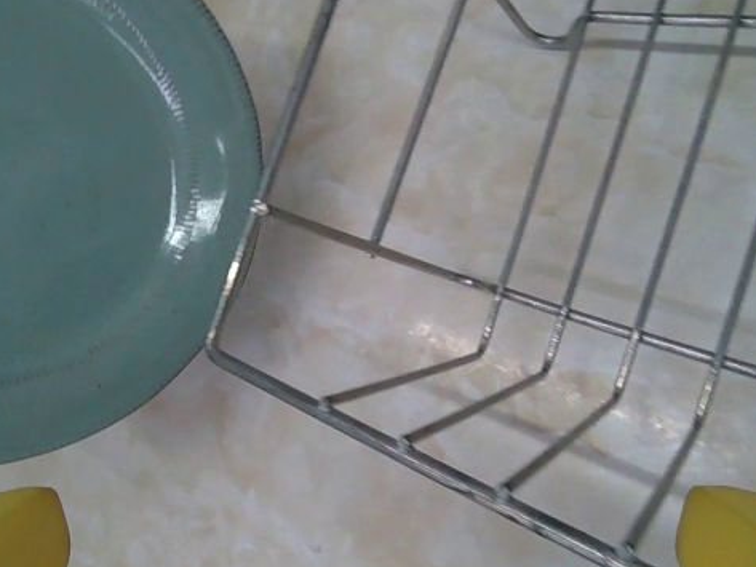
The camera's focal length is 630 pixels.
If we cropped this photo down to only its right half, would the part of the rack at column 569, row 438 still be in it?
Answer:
yes
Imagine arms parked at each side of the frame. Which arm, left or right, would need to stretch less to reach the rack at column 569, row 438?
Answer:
right
